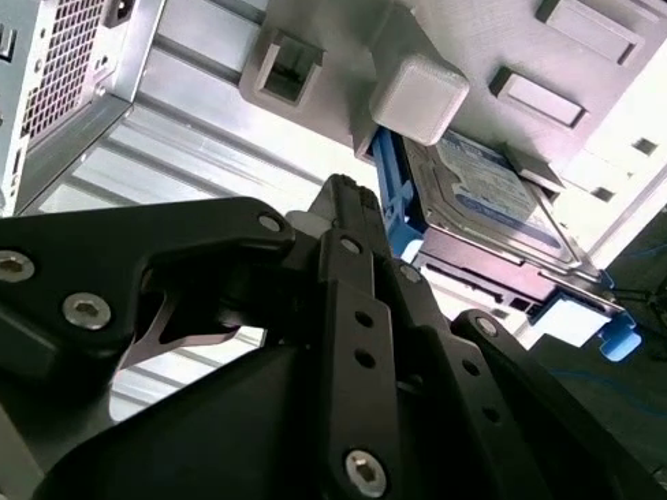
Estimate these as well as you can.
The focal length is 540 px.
**Tell me by how much the spot at pixel (278, 186) is farther from the camera than the spot at pixel (386, 116).
(1) 17.5cm
(2) 11.8cm**
(1) 17.5cm

**Tell me by how much the spot at pixel (320, 206) is farther from the camera than the spot at pixel (260, 321).
(1) 6.6cm
(2) 4.4cm**
(2) 4.4cm

**I need to know: is the spot at pixel (379, 138) over 20cm from the camera?
(1) No
(2) Yes**
(2) Yes

**Which sits in front relative to the camera, the spot at pixel (335, 67) or the spot at pixel (119, 21)?
(1) the spot at pixel (119, 21)
(2) the spot at pixel (335, 67)**
(1) the spot at pixel (119, 21)

**Distance between the spot at pixel (379, 138) and the spot at pixel (119, 21) please
(1) 33.5cm
(2) 15.5cm
(3) 72.1cm
(4) 155.3cm**
(2) 15.5cm

**Could you tell me how far apart the spot at pixel (386, 116) and the spot at pixel (320, 206) really are?
(1) 11.8cm
(2) 6.6cm
(3) 3.7cm**
(2) 6.6cm

